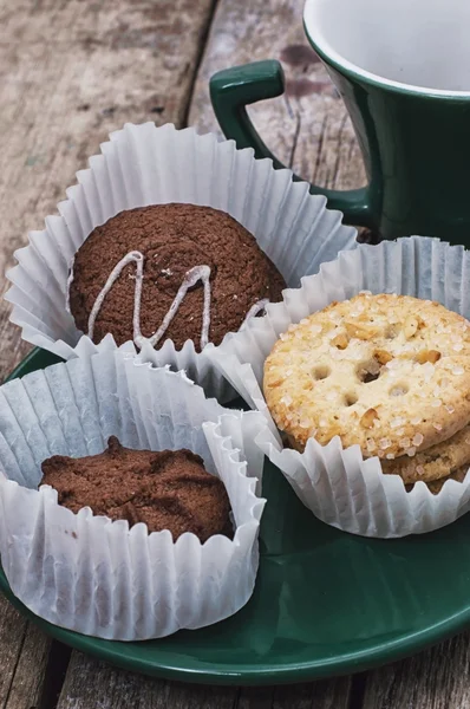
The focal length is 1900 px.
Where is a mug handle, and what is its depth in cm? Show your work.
Position in the image: (247, 136)
Endpoints: (219, 71), (364, 226)
Apparent size = √((364 - 219)² + (226 - 71)²) = 212 px
Real size ≈ 5.8 cm
Depth = focal length · real size / apparent size = 1900 · 5.8 / 212 = 52.0 cm
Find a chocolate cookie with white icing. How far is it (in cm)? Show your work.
Position in the image: (170, 277)
Endpoints: (69, 284), (276, 270)
Apparent size = √((276 - 69)² + (284 - 270)²) = 207 px
Real size ≈ 5.3 cm
Depth = focal length · real size / apparent size = 1900 · 5.3 / 207 = 48.6 cm
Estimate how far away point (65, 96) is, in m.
0.613
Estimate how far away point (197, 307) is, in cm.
48.1
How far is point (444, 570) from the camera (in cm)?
43.3
